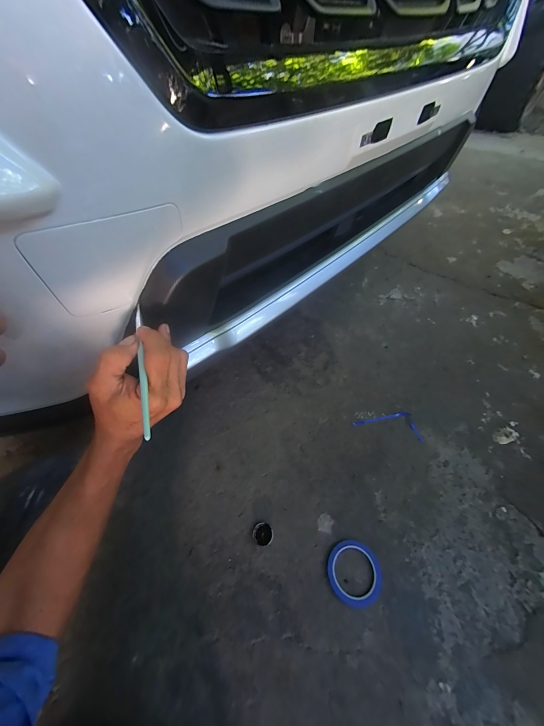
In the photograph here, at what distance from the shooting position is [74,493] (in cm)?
26.4

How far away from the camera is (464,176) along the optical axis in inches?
64.92

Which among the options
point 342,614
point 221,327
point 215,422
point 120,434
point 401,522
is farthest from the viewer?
point 215,422

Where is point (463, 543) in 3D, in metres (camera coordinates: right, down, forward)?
(0.396, 0.372, 0.543)

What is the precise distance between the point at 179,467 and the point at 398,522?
0.502m

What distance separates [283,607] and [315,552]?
0.349 feet

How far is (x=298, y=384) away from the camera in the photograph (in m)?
0.771

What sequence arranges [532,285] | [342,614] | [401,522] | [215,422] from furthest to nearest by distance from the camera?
1. [532,285]
2. [215,422]
3. [401,522]
4. [342,614]

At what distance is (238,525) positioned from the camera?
0.561 metres

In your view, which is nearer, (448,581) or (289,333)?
(448,581)

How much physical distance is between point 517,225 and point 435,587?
1.652m

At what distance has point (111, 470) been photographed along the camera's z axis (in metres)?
0.276

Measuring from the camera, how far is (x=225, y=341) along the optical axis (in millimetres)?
414

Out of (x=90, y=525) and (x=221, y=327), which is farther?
(x=221, y=327)

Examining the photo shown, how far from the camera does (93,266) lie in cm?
23.7

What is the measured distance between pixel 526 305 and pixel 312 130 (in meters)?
1.109

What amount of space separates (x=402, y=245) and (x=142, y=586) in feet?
4.779

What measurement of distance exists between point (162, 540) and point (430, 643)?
523 millimetres

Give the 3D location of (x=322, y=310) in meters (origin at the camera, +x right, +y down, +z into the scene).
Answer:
(0.182, -0.191, 0.957)

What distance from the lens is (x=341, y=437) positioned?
2.232 ft

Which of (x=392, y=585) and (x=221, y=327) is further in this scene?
(x=392, y=585)

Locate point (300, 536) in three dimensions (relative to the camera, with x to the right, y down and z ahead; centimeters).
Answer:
(5.9, 36.0, 54.8)

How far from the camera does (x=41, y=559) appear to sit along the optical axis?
0.824 feet
